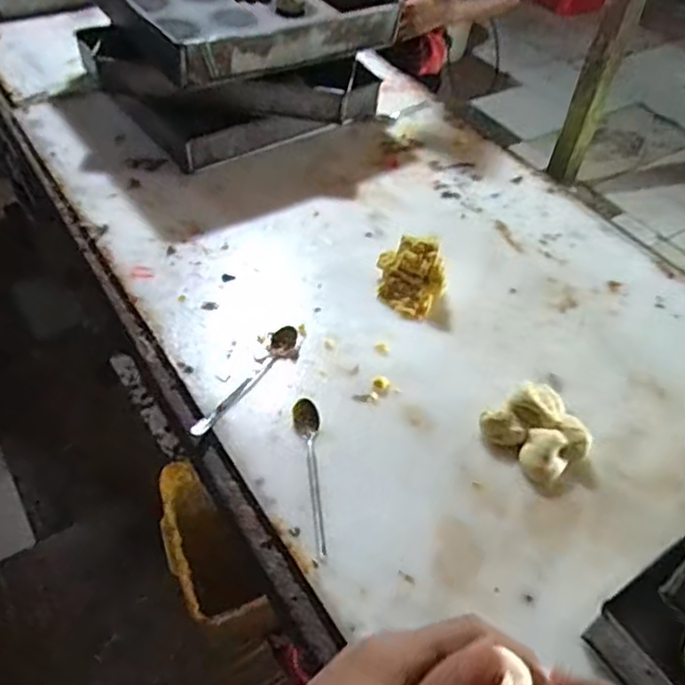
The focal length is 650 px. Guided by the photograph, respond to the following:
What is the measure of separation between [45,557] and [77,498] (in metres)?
0.156

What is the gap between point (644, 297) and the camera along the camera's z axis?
93.7 cm

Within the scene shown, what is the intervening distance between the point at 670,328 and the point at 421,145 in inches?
20.81

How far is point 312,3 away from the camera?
3.877ft

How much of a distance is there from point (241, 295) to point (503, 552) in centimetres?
46.0

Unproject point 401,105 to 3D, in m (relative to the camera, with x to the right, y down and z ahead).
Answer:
(0.113, -0.455, 1.250)

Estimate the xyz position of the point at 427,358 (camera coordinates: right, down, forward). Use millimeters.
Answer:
(107, 20, 823)

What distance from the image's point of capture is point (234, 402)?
751 millimetres

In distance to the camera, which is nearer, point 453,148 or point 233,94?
point 233,94

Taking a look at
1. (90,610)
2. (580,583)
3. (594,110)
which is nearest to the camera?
(580,583)

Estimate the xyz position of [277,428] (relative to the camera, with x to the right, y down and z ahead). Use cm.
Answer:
(-7.4, 9.7, 73.6)

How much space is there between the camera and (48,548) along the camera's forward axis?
1.596m

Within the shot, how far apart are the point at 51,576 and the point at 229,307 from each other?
3.453 ft

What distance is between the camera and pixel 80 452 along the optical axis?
171.4 centimetres

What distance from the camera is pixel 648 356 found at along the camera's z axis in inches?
33.72

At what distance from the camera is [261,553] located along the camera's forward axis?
25.53 inches

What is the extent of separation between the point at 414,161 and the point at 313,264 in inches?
13.04

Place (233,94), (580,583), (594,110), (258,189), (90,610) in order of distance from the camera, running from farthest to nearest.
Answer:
(594,110) > (90,610) > (258,189) > (233,94) > (580,583)

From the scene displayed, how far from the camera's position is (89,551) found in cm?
157.0

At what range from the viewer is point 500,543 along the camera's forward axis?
0.667 meters

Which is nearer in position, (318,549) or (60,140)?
(318,549)

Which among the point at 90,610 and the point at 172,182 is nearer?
the point at 172,182

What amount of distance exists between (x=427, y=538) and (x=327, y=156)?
2.487ft
